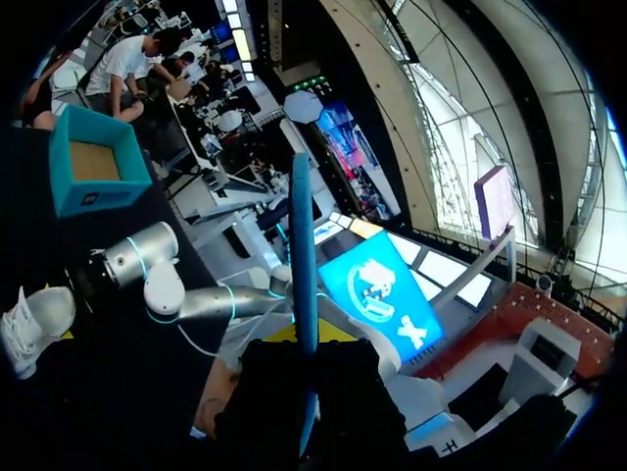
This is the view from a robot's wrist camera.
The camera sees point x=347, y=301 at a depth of 1.55 metres.
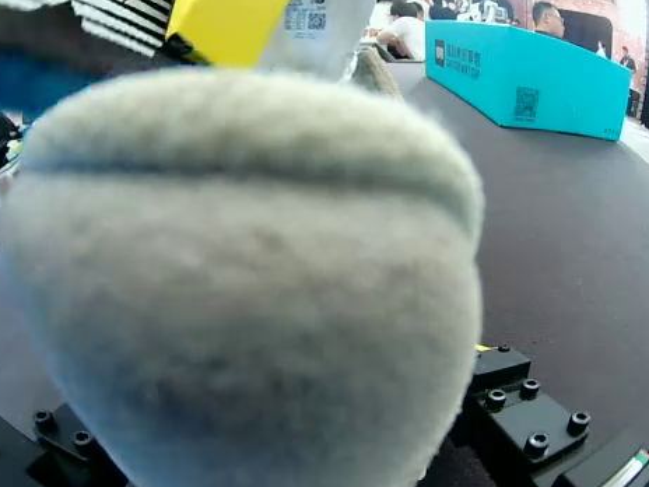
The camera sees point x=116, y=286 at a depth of 0.03 metres.
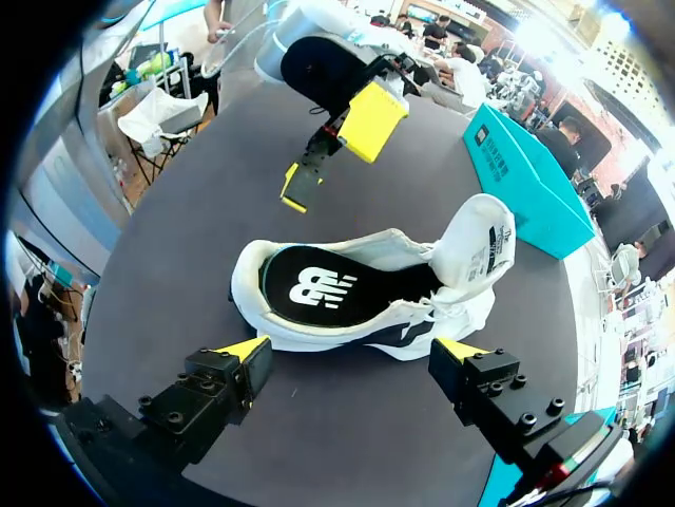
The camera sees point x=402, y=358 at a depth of 0.22 metres.
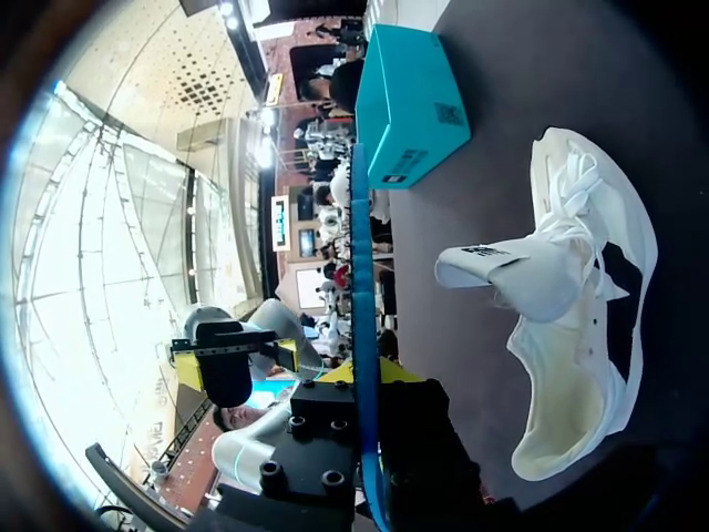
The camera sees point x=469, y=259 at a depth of 0.10 metres.
